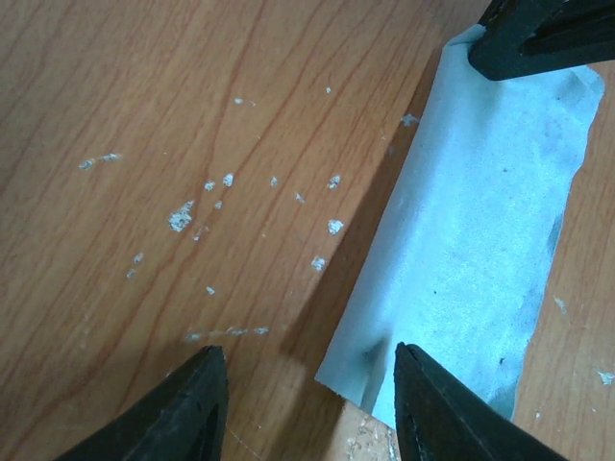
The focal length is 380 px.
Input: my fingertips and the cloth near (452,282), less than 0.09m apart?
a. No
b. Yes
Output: b
